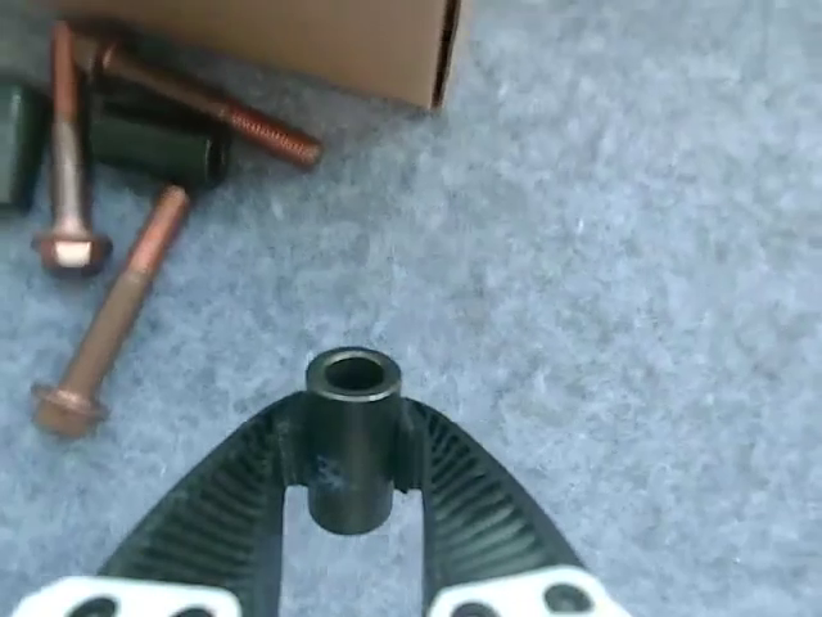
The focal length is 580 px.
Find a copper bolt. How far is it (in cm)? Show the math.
Pixel: (98, 57)
Opposite edges: (75, 46), (320, 153)
Span in the image = √((320 − 75)² + (153 − 46)²) = 267 px
Real span ≈ 7.8 cm
Distance from the camera = focal length × real span / span in the image = 580 × 7.8 / 267 = 16.9 cm
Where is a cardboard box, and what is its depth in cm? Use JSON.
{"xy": [383, 48], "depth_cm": 13.8}
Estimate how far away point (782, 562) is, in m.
0.16
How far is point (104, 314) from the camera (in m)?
0.16
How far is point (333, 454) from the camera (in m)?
0.11
